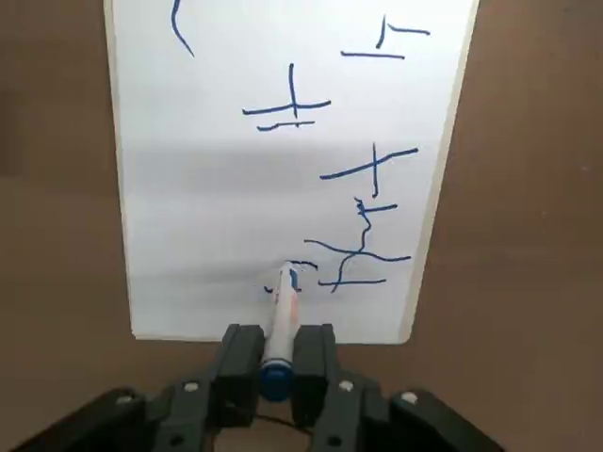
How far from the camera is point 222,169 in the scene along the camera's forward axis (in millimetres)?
243

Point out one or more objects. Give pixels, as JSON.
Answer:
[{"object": "blue pen", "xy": [280, 325]}]

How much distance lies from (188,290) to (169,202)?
68mm

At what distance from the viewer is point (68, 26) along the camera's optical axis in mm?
210

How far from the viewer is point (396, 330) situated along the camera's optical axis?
0.977ft

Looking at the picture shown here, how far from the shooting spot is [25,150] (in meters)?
0.23

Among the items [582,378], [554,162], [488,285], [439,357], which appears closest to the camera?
[554,162]

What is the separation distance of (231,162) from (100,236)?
107mm

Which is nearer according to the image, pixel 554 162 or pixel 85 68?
pixel 85 68

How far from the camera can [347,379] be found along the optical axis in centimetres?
10.8

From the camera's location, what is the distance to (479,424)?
0.34 metres

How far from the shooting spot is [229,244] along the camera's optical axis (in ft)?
0.86

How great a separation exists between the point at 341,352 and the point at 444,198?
148 mm

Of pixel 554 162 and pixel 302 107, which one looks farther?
pixel 554 162

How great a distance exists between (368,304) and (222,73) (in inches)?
7.71

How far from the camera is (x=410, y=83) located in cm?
23.5

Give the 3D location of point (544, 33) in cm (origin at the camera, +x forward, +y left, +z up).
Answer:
(23.2, -15.4, 12.6)

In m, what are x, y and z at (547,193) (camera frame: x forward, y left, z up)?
(0.270, -0.182, 0.027)
